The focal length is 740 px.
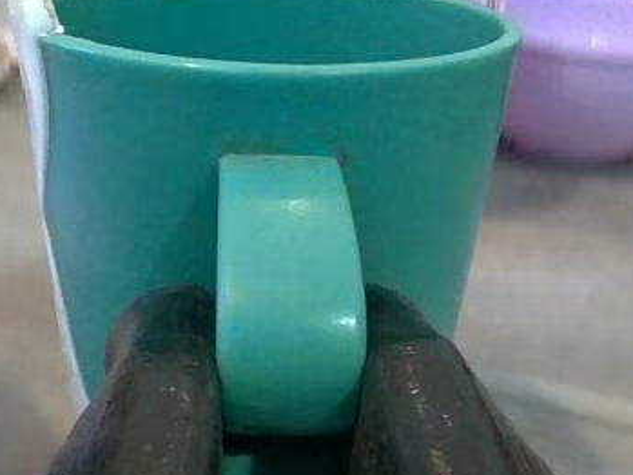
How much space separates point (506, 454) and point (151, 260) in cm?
6.2

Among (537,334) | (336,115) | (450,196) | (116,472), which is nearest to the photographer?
(116,472)

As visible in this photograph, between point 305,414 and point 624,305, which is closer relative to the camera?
point 305,414

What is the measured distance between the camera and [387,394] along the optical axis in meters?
0.067

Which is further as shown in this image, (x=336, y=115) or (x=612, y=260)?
(x=612, y=260)

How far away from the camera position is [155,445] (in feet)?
0.191

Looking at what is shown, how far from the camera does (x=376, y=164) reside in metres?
0.101

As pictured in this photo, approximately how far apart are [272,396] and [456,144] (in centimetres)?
5.5

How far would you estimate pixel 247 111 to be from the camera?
3.68 inches

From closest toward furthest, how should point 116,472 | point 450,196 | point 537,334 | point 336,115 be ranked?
point 116,472
point 336,115
point 450,196
point 537,334

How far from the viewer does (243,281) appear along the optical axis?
74 mm

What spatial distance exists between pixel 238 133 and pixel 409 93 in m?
0.023

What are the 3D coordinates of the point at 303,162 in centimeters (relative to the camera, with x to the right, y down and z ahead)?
(-0.2, -0.9, 9.3)

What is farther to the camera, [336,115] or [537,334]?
[537,334]

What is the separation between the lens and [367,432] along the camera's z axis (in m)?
0.067

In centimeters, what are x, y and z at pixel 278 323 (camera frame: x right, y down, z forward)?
(-0.4, 0.8, 7.1)

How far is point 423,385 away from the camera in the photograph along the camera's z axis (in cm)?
6.7

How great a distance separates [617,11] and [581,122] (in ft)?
0.379

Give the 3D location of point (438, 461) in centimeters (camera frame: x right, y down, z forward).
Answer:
(1.0, 1.8, 6.0)

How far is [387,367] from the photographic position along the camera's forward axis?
0.070m

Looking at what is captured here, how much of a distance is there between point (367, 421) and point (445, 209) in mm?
57

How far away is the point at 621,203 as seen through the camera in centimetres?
33.6
